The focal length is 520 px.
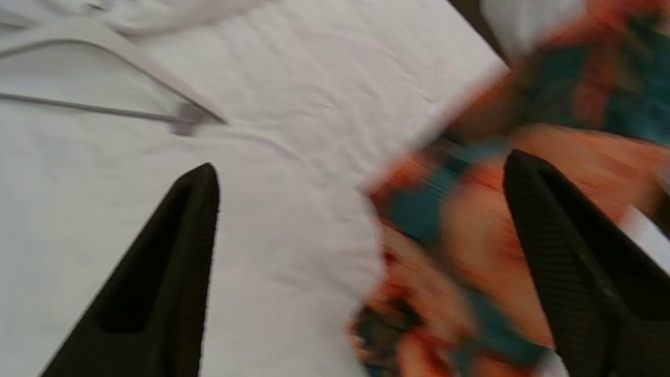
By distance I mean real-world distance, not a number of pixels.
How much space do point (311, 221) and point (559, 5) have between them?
896 mm

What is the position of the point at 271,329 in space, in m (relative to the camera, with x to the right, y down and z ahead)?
(-0.075, 0.165, 0.597)

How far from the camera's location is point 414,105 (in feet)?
2.697

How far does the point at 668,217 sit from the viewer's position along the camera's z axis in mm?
1445

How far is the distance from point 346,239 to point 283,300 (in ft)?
0.392

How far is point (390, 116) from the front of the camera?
80.3cm

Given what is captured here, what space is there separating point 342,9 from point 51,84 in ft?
1.646

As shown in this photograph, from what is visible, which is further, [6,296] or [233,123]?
[233,123]

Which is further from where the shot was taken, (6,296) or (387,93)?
(387,93)

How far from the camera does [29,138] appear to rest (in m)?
0.688

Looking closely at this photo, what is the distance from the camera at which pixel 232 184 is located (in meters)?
0.700

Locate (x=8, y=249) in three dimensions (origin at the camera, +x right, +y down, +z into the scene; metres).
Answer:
(-0.394, 0.073, 0.599)

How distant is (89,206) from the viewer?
2.133 ft

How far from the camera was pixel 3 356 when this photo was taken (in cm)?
53.2

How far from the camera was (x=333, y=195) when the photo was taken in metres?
0.714

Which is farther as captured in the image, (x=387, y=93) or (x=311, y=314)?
(x=387, y=93)

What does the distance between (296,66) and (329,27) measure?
0.118m
